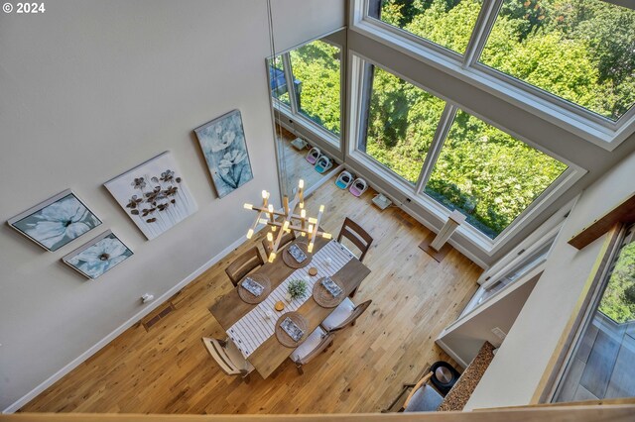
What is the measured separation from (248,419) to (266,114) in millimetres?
3604

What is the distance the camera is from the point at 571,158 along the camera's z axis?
2939mm

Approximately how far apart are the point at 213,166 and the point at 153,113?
2.96ft

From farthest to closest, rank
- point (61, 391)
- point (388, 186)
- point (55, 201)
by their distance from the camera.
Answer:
1. point (388, 186)
2. point (61, 391)
3. point (55, 201)

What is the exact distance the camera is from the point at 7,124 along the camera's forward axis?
2088 mm

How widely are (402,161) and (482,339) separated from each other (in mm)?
2726

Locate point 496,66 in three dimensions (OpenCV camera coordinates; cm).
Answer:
(183, -147, 316)

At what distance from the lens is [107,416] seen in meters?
0.50

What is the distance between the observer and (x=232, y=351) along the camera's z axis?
357cm

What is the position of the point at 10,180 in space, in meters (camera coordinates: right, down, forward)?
(-2.26, -0.22, 2.27)

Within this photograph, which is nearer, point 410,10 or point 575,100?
point 575,100

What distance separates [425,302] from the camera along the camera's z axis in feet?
14.3

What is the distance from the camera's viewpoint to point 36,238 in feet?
8.48

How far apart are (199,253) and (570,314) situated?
13.1ft

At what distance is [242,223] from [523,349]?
361cm

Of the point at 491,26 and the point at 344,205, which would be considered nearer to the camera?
the point at 491,26

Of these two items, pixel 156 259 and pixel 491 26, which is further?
pixel 156 259

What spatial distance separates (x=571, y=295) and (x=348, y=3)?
3.72m

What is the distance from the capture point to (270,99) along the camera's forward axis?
3637 mm

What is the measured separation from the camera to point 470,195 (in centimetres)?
431

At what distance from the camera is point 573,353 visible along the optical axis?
1.45 meters

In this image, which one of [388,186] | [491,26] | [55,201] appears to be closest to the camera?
[55,201]

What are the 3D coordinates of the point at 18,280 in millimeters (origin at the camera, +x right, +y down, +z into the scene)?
(-2639, 617, 2729)
